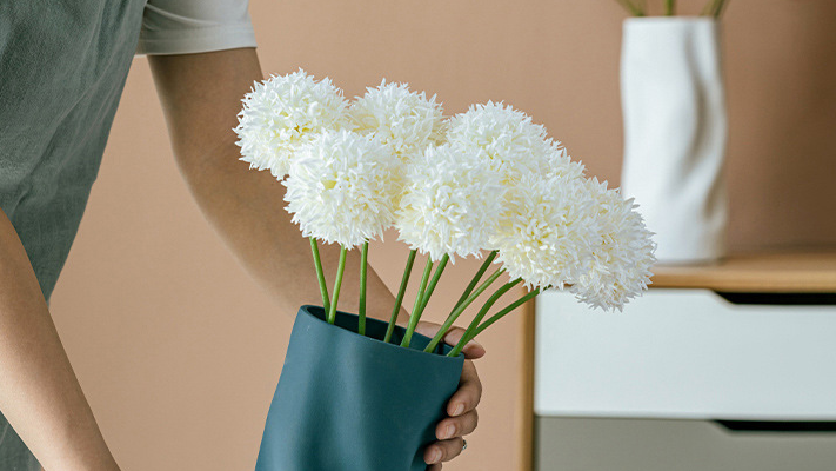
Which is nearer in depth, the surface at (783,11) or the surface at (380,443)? the surface at (380,443)
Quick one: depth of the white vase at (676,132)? about 206 cm
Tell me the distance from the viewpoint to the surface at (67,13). about 135 cm
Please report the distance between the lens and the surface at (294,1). about 235 cm
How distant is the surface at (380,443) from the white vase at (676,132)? about 108 cm
